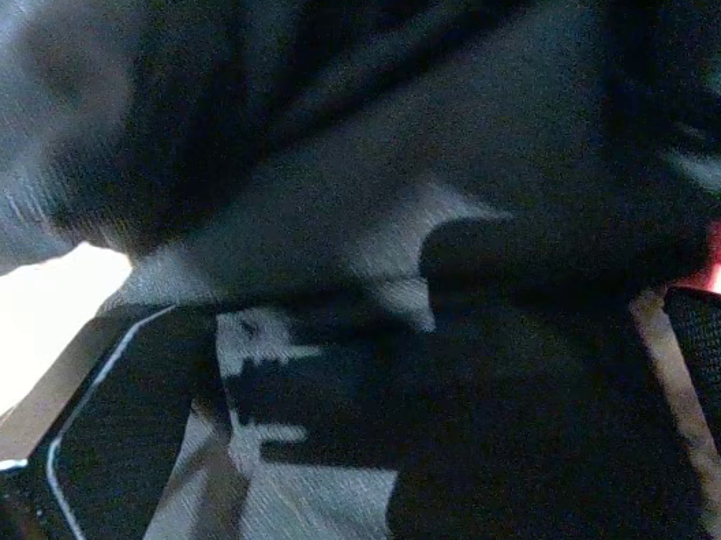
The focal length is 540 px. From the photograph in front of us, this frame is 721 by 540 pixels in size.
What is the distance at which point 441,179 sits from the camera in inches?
3.52

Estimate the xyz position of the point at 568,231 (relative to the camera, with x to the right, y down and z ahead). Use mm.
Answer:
(34, -6, 86)

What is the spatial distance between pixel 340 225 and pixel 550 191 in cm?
3.5

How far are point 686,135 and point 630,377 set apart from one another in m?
0.04

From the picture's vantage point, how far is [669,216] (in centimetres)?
8.5

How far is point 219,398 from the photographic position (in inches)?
3.83

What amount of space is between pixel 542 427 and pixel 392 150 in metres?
0.05

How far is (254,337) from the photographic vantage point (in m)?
0.10

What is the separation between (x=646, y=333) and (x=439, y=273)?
3.8 centimetres

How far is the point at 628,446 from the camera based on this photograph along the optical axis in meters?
0.09

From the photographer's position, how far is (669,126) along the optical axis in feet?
0.28

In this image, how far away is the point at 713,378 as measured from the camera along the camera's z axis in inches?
3.00

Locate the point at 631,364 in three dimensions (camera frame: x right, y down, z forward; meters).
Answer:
(0.046, 0.016, 0.089)

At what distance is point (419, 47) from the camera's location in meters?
0.09

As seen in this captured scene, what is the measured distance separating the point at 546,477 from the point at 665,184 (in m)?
0.05

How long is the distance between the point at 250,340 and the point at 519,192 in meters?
0.05

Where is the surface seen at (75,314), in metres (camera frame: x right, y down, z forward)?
(-0.081, 0.013, 0.155)

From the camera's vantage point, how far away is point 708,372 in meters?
0.08
